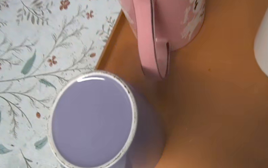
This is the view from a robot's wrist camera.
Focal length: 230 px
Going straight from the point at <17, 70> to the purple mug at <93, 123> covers 20.6 centimetres.
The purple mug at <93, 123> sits 17.0 centimetres from the camera.
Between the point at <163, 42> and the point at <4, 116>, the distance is 22.6 centimetres.
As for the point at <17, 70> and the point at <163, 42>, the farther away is the point at <17, 70>.
